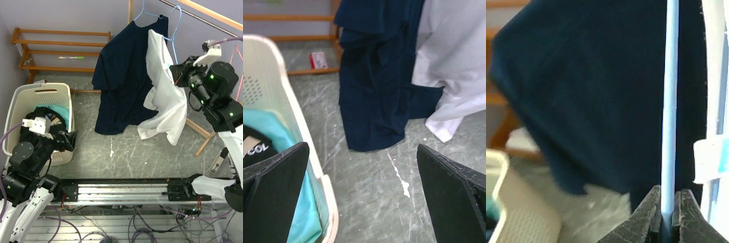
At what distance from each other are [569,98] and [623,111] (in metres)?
0.058

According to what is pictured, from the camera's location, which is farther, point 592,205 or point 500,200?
point 592,205

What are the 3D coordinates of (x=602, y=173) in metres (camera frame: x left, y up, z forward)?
(0.005, -0.062, 0.457)

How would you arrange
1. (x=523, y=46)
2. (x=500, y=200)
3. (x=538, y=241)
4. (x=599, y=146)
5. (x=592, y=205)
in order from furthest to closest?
1. (x=592, y=205)
2. (x=538, y=241)
3. (x=500, y=200)
4. (x=599, y=146)
5. (x=523, y=46)

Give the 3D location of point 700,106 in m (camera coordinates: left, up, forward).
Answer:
(-0.111, 0.018, 0.449)

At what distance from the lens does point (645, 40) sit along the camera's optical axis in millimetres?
382

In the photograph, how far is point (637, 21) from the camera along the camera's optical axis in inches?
14.57

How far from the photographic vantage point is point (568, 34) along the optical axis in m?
0.364

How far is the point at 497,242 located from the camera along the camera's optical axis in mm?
592

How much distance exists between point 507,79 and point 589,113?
0.269 ft

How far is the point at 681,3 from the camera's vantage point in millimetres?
369

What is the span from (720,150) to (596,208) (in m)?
0.580

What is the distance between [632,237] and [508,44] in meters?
0.305

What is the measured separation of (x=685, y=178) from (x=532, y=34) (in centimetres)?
28.2

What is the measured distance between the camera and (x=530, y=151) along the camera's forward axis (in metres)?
0.893

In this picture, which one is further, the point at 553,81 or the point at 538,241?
the point at 538,241

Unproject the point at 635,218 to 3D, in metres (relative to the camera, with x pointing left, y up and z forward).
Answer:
(-0.008, -0.027, 0.105)

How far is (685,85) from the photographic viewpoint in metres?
0.430

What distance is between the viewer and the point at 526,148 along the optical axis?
900mm

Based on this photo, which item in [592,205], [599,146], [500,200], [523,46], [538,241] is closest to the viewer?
[523,46]

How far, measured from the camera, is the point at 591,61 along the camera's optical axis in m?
0.379

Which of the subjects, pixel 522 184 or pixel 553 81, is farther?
pixel 522 184

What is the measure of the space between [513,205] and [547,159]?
8.18 inches
